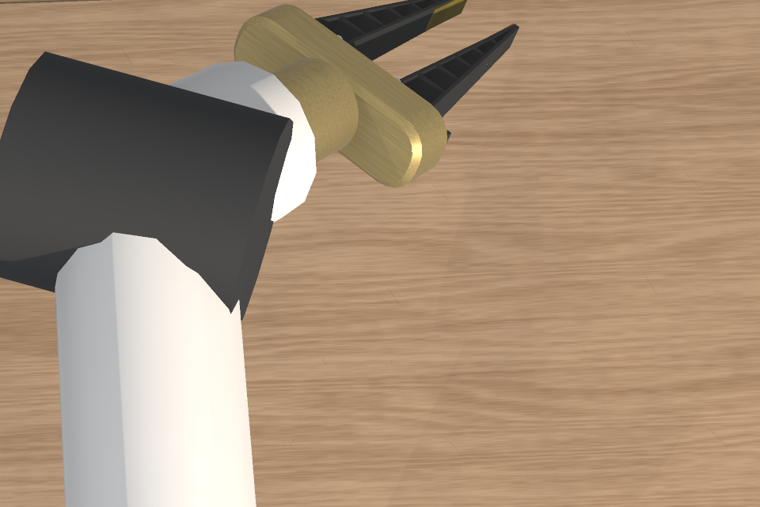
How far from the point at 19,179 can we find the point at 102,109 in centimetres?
4.0

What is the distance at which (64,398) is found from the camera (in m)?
0.72

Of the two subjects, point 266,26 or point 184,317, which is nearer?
point 184,317

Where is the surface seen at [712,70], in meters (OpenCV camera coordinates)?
(0.220, -0.122, 1.303)

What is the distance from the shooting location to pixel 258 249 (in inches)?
30.57

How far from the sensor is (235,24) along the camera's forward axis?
4.262 ft

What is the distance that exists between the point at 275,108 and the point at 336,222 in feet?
1.60

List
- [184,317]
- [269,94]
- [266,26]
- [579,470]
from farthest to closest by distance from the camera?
[579,470]
[266,26]
[269,94]
[184,317]

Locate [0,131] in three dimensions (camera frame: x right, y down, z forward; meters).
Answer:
(-0.247, -0.080, 1.277)

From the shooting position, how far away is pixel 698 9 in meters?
1.31

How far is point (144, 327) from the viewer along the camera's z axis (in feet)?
2.33

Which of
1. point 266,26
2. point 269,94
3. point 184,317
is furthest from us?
point 266,26

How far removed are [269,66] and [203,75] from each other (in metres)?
0.08

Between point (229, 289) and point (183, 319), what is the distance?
22 mm

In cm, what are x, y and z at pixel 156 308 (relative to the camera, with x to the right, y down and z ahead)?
(-8.1, 2.0, 71.4)

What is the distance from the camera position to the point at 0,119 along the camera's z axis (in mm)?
1279

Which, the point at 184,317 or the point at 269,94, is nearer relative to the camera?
the point at 184,317

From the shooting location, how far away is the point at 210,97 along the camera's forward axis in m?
0.76

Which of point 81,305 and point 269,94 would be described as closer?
point 81,305

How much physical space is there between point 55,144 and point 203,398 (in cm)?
10.9

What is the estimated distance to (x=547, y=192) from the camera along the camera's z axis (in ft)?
4.20

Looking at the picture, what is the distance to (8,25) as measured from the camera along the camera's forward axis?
1293 mm

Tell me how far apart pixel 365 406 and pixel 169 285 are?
53.7cm
